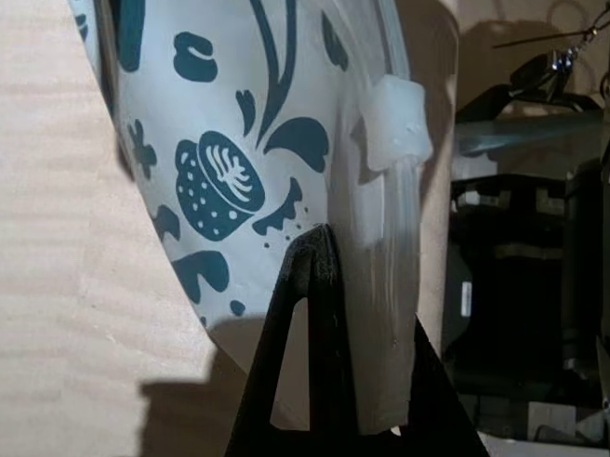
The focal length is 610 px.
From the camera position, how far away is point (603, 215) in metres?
0.47

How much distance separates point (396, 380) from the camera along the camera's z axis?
0.08m

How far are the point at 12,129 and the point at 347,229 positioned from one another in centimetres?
16.0

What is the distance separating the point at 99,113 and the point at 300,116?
11.8cm

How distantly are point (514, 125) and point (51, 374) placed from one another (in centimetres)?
70.9

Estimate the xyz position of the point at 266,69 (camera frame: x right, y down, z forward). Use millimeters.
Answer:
(-8, -33, 127)

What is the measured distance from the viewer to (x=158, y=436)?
19.2 centimetres

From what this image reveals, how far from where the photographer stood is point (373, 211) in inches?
3.39

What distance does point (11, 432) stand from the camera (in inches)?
7.39

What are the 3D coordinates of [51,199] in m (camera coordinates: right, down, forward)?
(-0.087, -0.010, 0.206)

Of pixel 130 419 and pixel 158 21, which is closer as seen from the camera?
pixel 158 21

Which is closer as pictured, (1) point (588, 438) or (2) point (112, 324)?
(2) point (112, 324)

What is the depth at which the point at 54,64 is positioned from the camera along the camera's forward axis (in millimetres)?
218

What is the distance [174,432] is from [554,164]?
0.70 metres

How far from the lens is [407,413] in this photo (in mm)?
78

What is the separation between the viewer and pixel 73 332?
197 millimetres

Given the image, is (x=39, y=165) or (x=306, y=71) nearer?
(x=306, y=71)

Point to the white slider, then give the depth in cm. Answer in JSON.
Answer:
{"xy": [396, 122], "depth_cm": 8.3}
